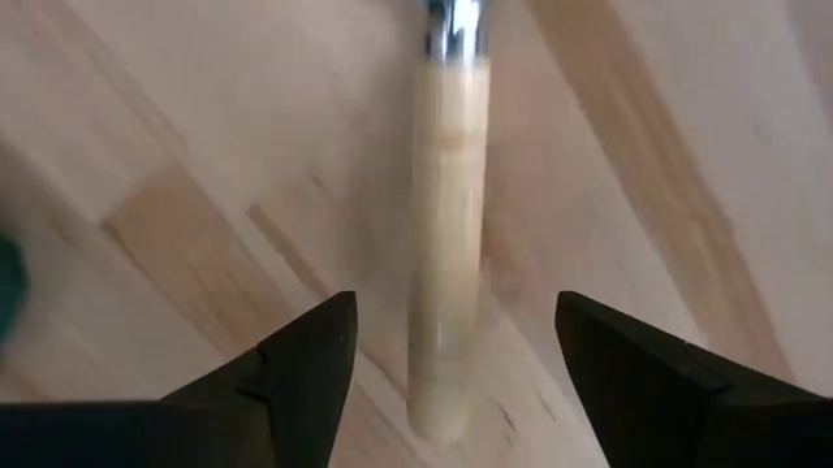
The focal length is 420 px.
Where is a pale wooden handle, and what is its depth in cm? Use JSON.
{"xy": [452, 98], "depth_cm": 9.1}
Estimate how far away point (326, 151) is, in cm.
11.2
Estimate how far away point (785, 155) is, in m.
0.102
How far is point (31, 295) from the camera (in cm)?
14.0
